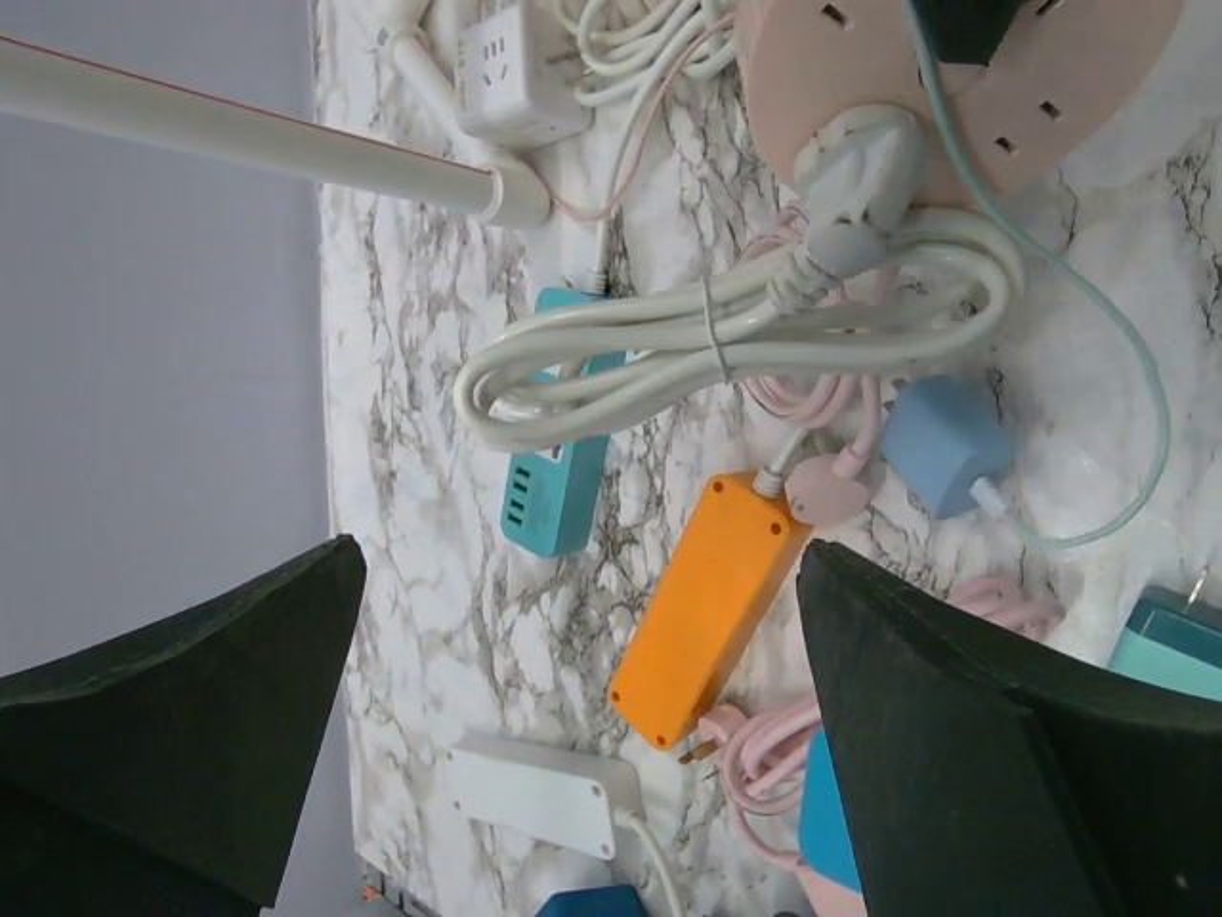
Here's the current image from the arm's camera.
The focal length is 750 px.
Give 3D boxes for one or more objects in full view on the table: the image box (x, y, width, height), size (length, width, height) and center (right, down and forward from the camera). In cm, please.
- blue cube adapter: [880, 376, 134, 144], [5.2, 4.2, 2.9], [14.3, -0.7, 31.3] cm

